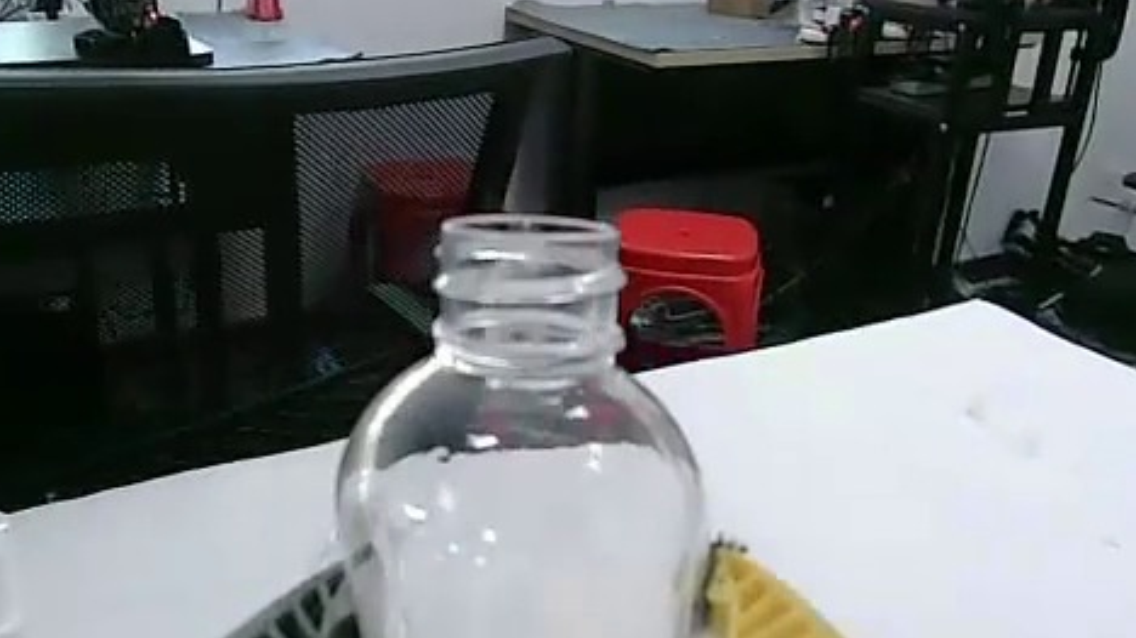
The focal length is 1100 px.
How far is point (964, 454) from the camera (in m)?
0.57
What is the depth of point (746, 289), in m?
1.69
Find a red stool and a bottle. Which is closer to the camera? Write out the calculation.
Red stool: pixel (690, 263), depth ≈ 168.5 cm
Bottle: pixel (518, 486), depth ≈ 11.1 cm
Depths: 11.1 < 168.5
Answer: bottle
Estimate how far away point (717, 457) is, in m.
0.55
